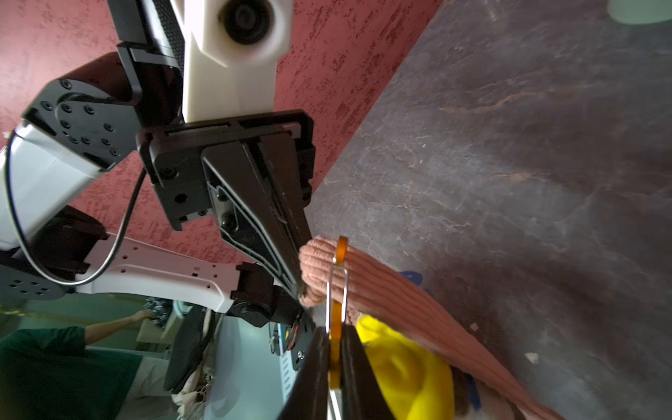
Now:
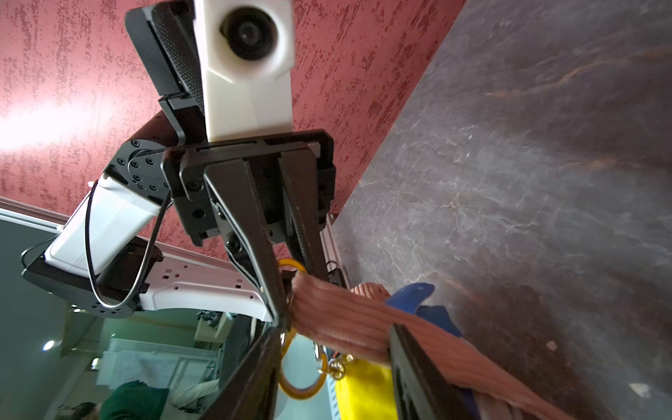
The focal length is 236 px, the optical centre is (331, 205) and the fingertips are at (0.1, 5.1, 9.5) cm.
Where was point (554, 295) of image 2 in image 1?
[478, 285]
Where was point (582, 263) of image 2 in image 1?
[500, 258]
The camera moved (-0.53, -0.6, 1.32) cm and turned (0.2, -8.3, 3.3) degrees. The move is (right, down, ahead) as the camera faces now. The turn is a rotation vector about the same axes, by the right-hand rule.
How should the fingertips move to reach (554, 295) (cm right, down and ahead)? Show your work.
Same point in image 1: (478, 285)
Lens distortion: small
Without the rotation = (478, 285) rotated by (-0.2, 8.3, -3.3) degrees = (536, 284)
Shift in x = 536 - 554 = -18 px
Pixels from centre = 536 - 331 = 205 px
Depth = (focal length * move right - pixels from centre * move ahead) / shift = (236 * (-0.53) - 205 * 1.32) / (-18) = (-125.08 - 270.6) / (-18) = -395.68 / (-18) = 22.0 cm
Right of the camera ≈ 20.8 cm
Down from the camera ≈ 7.9 cm
Offset = (right, down, depth) - fingertips = (20.8, 7.9, 22.0) - (0.1, 5.1, 9.5) = (20.7, 2.8, 12.5) cm
Would closing now pinch that exact spot? no
